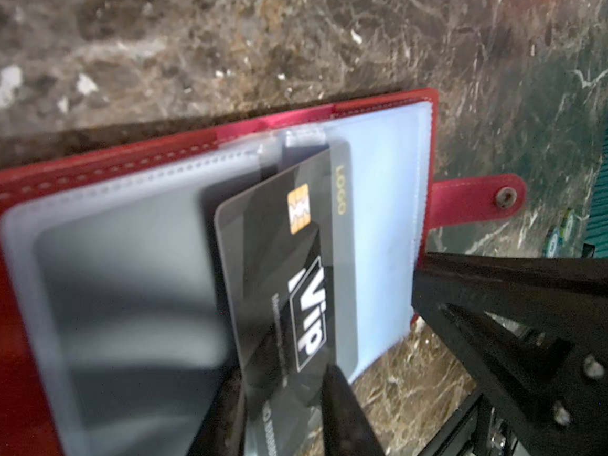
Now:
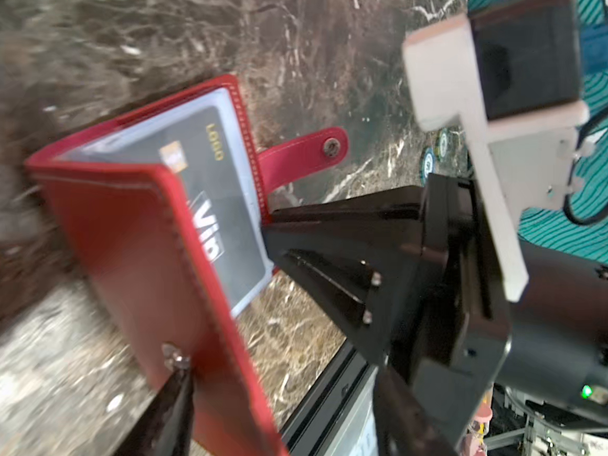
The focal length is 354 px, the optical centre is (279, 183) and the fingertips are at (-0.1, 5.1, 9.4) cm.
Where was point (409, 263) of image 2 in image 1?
out of view
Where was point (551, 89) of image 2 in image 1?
out of view
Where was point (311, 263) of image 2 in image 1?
[468, 326]
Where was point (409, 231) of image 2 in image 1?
out of view
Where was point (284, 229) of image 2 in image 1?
[447, 278]
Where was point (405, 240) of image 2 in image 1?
out of view
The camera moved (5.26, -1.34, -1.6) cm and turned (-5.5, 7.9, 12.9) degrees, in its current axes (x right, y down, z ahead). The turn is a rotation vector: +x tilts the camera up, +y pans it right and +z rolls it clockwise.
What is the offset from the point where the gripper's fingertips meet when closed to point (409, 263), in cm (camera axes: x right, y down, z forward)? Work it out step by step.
Same point in image 1: out of view, so can't triangulate
Estimated depth ≈ 13.4 cm
Right of the camera ≈ 4.9 cm
Down from the camera ≈ 2.8 cm
Offset = (right, down, depth) - fingertips = (4.9, 2.8, 13.4) - (-0.1, 5.1, 9.4) = (5.0, -2.3, 4.0) cm
Between the fingers? no
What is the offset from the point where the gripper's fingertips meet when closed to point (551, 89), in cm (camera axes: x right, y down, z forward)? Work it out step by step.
Same point in image 1: out of view, so can't triangulate
Estimated depth ≈ 10.1 cm
Right of the camera ≈ 7.8 cm
Down from the camera ≈ -2.5 cm
Offset = (right, down, depth) - fingertips = (7.8, -2.5, 10.1) - (-0.1, 5.1, 9.4) = (7.9, -7.6, 0.7) cm
Between the fingers? no
